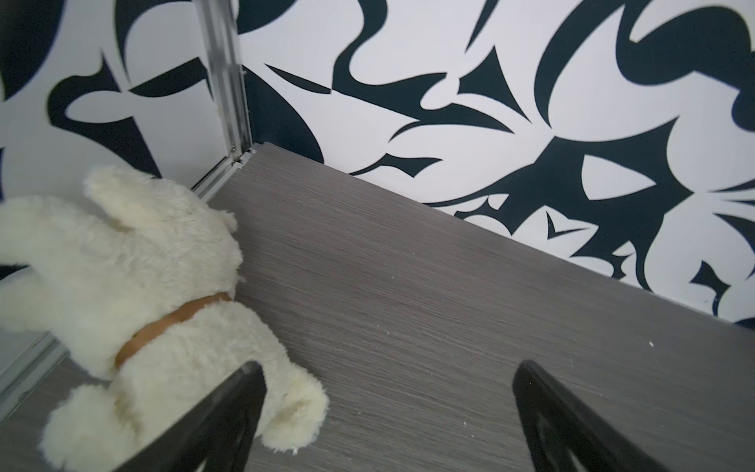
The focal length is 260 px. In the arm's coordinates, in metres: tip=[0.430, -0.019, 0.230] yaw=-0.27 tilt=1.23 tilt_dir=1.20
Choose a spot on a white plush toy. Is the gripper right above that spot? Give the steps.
White plush toy: pixel (114, 274)
Going straight down, the gripper lands at: (319, 444)
Offset right in the image ≈ -0.168 m
Offset up in the image ≈ 0.075 m
Image right, in the arm's axes = (cos(yaw), sin(yaw)) = (cos(-0.27), sin(-0.27)) = (0.964, -0.267)
Image up, in the arm's axes = (-sin(yaw), cos(yaw)) = (0.267, 0.964)
Move = offset right × image right + offset up × image up = -0.168 × (0.964, -0.267) + 0.075 × (0.267, 0.964) = (-0.142, 0.117) m
New position = tip + move = (0.430, -0.019) + (-0.142, 0.117) = (0.288, 0.098) m
Distance to move = √((-0.142)² + 0.117²) = 0.184 m
Lined up (within 0.02 m)? 0.184 ≥ 0.02, so no
